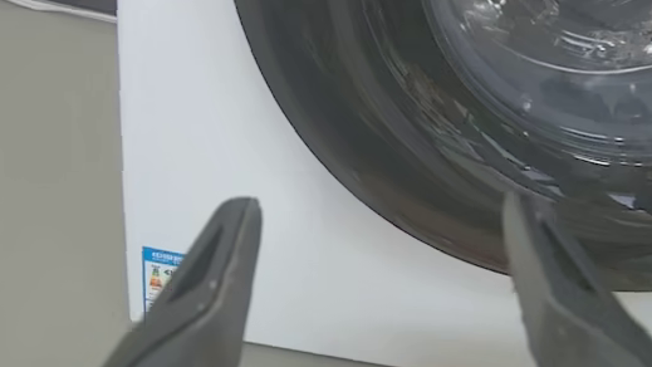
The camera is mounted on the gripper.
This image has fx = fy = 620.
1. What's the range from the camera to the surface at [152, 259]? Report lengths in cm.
53.4 cm
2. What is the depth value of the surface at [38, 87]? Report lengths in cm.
84.7 cm
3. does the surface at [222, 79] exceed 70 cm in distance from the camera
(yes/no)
no
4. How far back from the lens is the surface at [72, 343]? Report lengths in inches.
24.1 in
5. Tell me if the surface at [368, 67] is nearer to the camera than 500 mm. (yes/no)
yes
